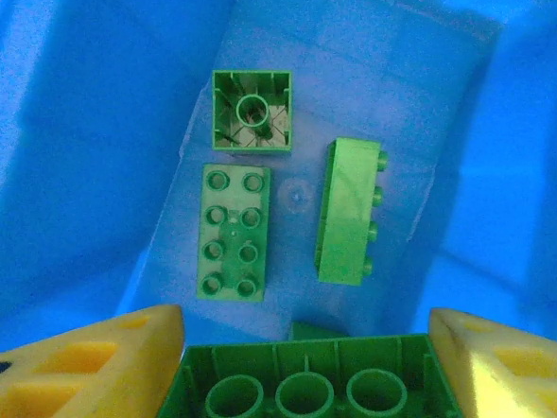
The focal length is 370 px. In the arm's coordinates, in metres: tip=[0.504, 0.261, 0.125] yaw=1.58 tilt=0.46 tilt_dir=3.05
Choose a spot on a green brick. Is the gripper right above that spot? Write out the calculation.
Green brick: at (307, 390)
Spot straight below the gripper: (306, 323)
Offset right in the picture ≈ 0.000 m
Offset up in the picture ≈ -0.008 m
Picture right, in the arm's axes = (cos(yaw), sin(yaw)) = (cos(1.58), sin(1.58)) = (-0.009, 1.000)
Picture up, in the arm's axes = (-sin(yaw), cos(yaw)) = (-1.000, -0.009)
Move = offset right * picture right + offset up * picture up = 0.000 * (-0.009, 1.000) + (-0.008) * (-1.000, -0.009) = (0.008, 0.000) m
Target = tip + move = (0.504, 0.261) + (0.008, 0.000) = (0.512, 0.261) m
Distance to move = sqrt(0.008^2 + 0.000^2) = 0.008 m
Lined up (within 0.02 m)? 0.008 < 0.02, so yes
